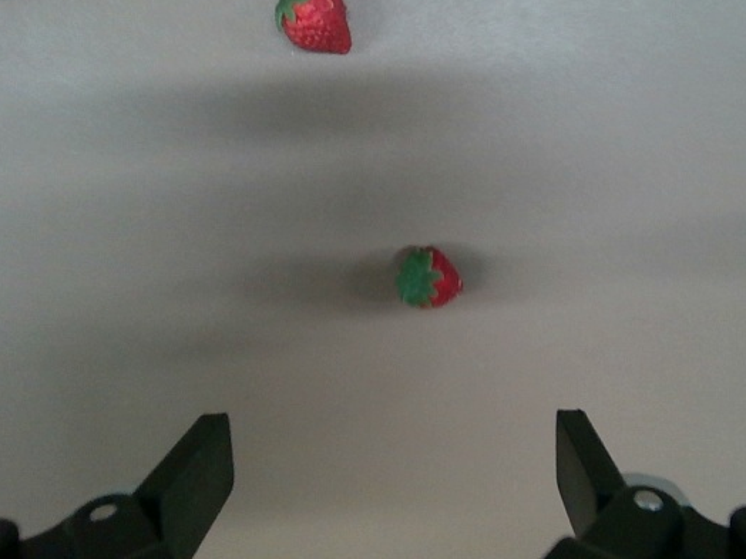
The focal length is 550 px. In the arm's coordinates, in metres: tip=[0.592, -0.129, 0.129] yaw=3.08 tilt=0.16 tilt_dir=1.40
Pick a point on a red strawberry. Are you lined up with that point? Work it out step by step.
Red strawberry: pixel (311, 19)
Spot straight below the gripper: (410, 273)
Error right in the image ≈ -0.041 m
Error up in the image ≈ 0.122 m
Image right, in the arm's axes = (cos(yaw), sin(yaw)) = (cos(3.08), sin(3.08)) = (-0.998, 0.062)
Image up, in the arm's axes = (-sin(yaw), cos(yaw)) = (-0.062, -0.998)
Move = error right × image right + error up × image up = -0.041 × (-0.998, 0.062) + 0.122 × (-0.062, -0.998) = (0.033, -0.124) m
Goal = tip + move = (0.592, -0.129) + (0.033, -0.124) = (0.625, -0.253) m
Length of the move = √(0.033² + (-0.124)²) = 0.128 m
Lined up (within 0.02 m)? 0.128 ≥ 0.02, so no
